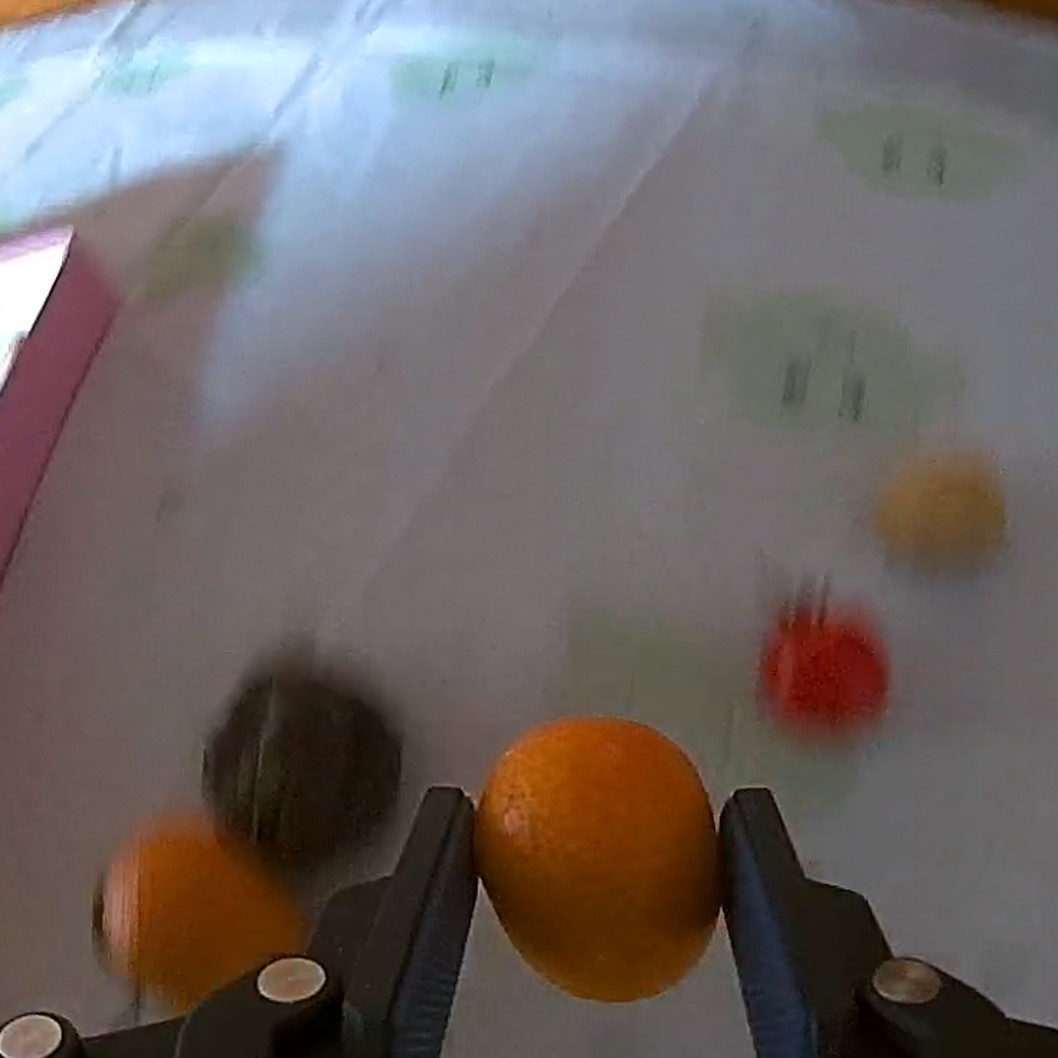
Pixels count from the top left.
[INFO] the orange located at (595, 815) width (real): 29 millimeters
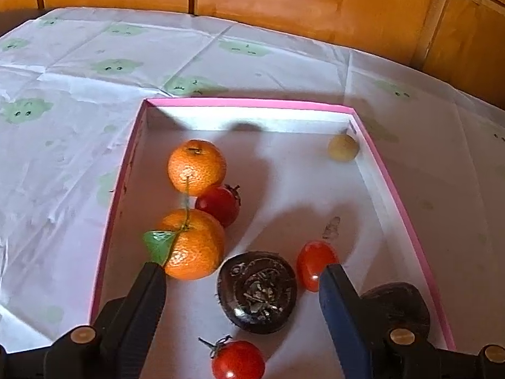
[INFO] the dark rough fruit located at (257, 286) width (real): 41 millimeters
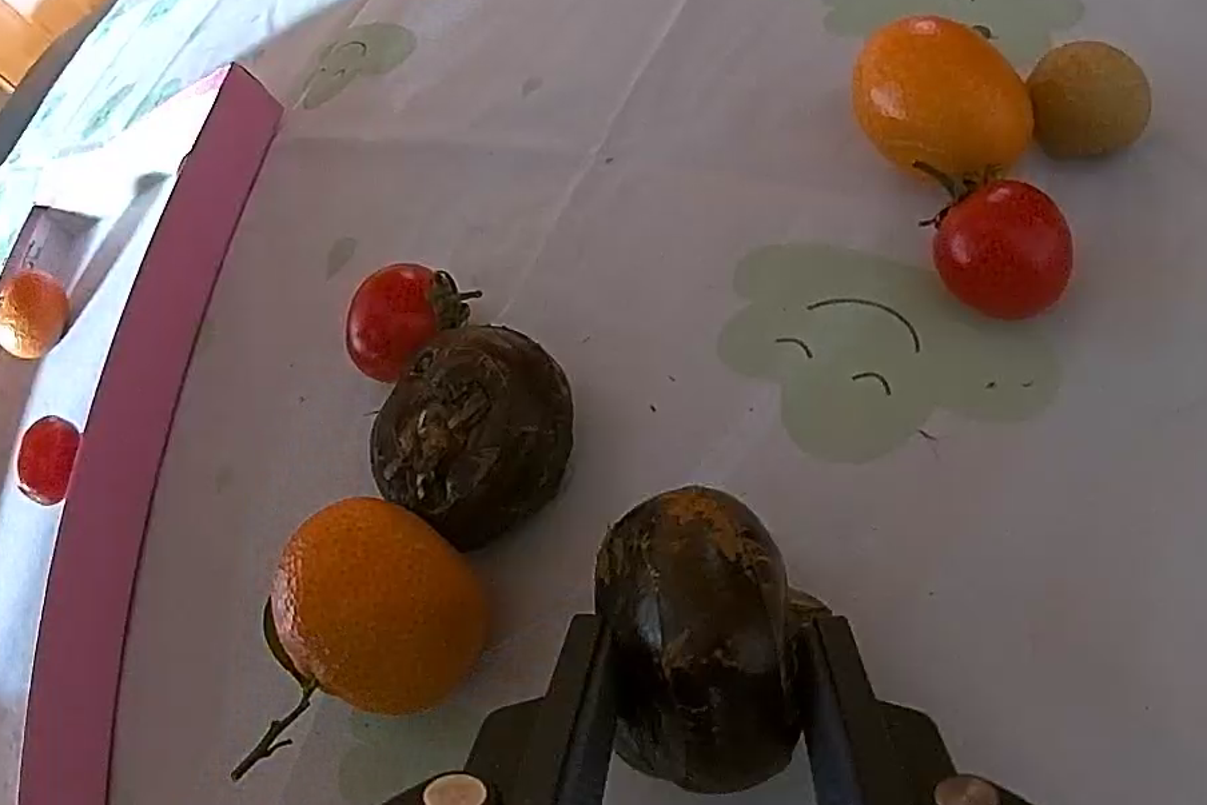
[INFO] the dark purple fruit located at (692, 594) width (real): 25 millimeters
